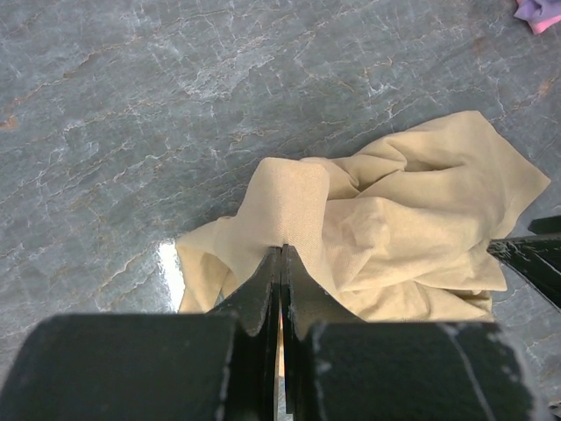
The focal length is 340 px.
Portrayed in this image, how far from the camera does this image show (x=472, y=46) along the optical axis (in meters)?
0.39

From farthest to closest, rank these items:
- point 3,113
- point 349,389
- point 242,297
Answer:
point 3,113 > point 242,297 > point 349,389

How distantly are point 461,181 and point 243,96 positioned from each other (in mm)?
235

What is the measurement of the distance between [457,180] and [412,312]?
138mm

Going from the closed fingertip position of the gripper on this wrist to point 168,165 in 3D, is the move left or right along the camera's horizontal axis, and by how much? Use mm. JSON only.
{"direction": "left", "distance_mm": 115}

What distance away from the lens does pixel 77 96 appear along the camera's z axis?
329mm

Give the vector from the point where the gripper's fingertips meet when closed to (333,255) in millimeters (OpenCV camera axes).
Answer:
(43, 19, 146)

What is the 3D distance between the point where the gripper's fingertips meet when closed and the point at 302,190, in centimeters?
4.0

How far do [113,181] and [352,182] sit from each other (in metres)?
0.23

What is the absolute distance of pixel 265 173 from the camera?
17.3 cm

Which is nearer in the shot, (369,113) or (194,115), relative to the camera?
(194,115)

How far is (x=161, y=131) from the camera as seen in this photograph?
0.34m

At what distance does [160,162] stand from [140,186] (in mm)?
31

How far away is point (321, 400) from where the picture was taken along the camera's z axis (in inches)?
1.26

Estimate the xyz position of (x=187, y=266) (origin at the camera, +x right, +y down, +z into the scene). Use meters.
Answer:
(-0.093, 0.052, 0.326)

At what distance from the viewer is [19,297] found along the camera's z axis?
32.3 centimetres

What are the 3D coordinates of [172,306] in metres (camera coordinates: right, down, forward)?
(-0.113, 0.095, 0.342)

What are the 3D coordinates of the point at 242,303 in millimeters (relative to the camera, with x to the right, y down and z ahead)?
(-11, 23, 86)

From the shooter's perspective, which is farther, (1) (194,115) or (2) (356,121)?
(2) (356,121)

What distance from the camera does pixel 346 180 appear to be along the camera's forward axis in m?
0.33

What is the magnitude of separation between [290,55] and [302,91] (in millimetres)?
40

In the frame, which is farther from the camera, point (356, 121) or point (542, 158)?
point (542, 158)

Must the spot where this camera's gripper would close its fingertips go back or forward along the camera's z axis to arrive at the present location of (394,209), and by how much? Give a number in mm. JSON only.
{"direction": "forward", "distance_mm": 149}

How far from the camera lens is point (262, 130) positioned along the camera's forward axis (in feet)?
1.16

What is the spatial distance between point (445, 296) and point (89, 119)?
385mm

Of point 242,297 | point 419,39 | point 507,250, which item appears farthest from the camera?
point 419,39

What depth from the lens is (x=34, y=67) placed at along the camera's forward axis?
32.4 cm
